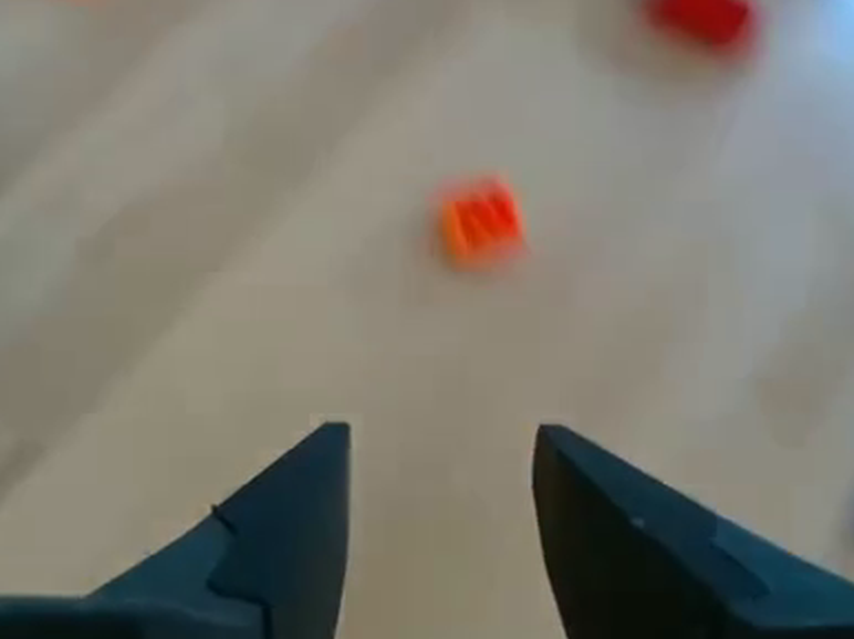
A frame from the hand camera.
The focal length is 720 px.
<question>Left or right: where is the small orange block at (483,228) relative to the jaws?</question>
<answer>To bring the tool in line with the small orange block at (483,228), nudge it right.</answer>
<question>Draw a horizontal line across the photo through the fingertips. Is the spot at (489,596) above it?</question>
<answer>No.</answer>
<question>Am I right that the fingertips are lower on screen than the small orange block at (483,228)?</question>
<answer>Yes.</answer>
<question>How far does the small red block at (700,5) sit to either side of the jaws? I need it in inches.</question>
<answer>Centering the tool tip on the small red block at (700,5) calls for a sideways translation of 6.8 inches right.</answer>
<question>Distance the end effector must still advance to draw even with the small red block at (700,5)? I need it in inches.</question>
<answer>For the fingertips to be even with the small red block at (700,5), the arm must advance 13.3 inches.</answer>
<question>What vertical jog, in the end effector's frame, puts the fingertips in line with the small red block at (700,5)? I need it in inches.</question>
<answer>The gripper's vertical error to the small red block at (700,5), expressed in its own frame, is 3.4 inches up.</answer>
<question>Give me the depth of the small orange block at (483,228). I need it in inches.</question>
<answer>In this image, the depth of the small orange block at (483,228) is roughly 13.8 inches.</answer>
